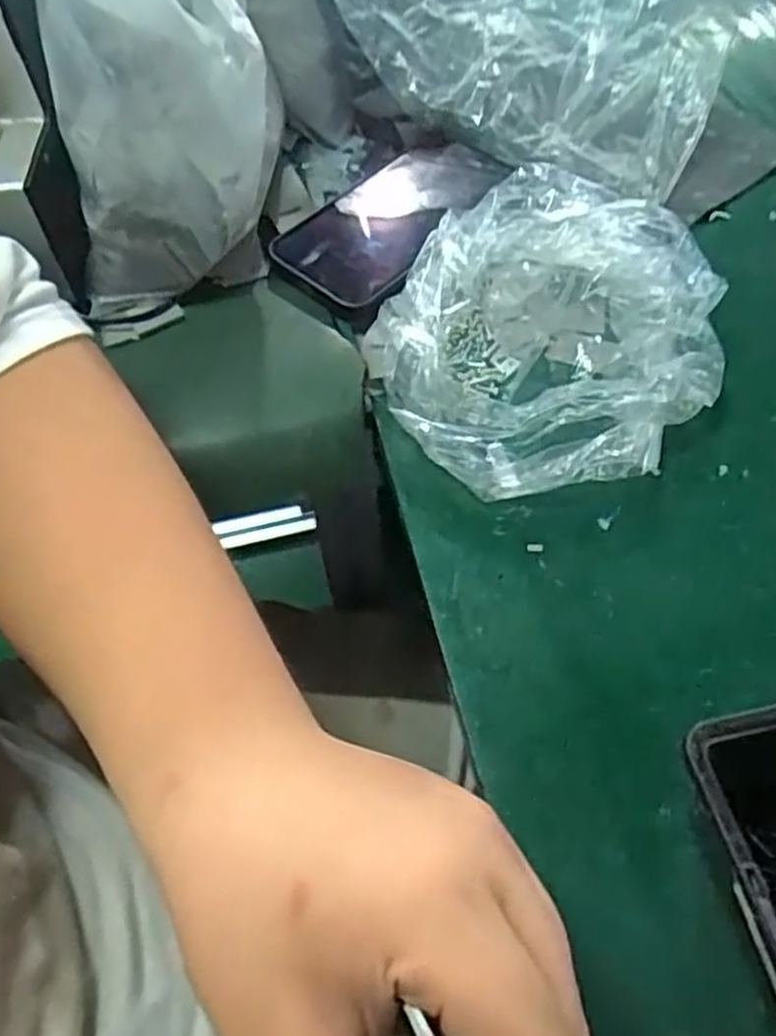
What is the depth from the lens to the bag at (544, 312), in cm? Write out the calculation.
Opposite edges: (361, 346), (722, 346)
True size across the view ≈ 17.2 cm
Apparent size = 722 - 361 = 361 px
Focal length ≈ 790 px
Depth = focal length · true size / apparent size = 790 · 17.2 / 361 = 37.6 cm
